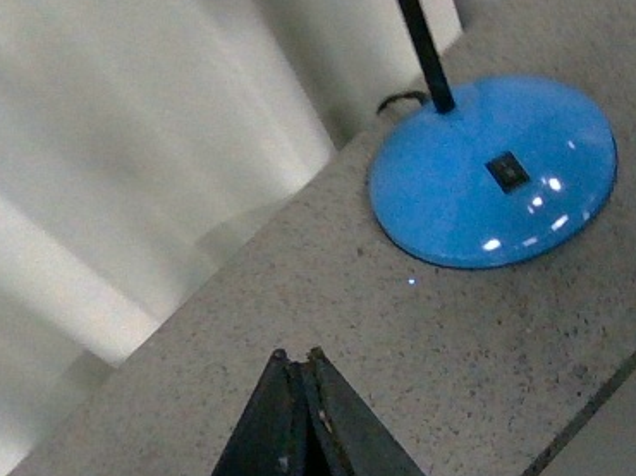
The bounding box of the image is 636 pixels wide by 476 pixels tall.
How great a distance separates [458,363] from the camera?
1.221 feet

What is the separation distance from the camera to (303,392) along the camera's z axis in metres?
0.088

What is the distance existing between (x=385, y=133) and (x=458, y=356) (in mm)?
187

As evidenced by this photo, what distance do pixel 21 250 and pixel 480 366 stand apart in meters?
0.253

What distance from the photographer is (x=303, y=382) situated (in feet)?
0.296

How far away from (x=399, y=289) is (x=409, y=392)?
0.067 metres

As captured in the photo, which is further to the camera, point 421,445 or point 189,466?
point 189,466

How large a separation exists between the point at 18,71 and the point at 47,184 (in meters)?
0.062

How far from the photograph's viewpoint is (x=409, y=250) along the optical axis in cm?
41.6

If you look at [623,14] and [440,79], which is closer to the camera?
[440,79]

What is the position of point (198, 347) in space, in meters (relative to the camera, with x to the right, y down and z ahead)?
(-0.078, 0.072, 0.444)

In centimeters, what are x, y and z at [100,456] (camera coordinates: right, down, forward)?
(-13.7, 13.8, 42.1)

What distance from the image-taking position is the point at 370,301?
41.7cm

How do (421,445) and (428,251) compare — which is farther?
(428,251)

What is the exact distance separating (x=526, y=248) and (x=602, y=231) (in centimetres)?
4.2

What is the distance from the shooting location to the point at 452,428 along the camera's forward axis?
0.352 meters

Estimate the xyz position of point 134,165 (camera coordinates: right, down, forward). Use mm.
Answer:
(-116, -46, 423)

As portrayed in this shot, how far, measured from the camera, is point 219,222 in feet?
1.606

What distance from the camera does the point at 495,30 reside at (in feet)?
1.718

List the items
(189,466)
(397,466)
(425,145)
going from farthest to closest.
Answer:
(425,145)
(189,466)
(397,466)

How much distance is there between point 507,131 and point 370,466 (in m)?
0.373

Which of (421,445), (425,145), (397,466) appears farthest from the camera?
(425,145)

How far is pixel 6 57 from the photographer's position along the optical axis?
0.335m
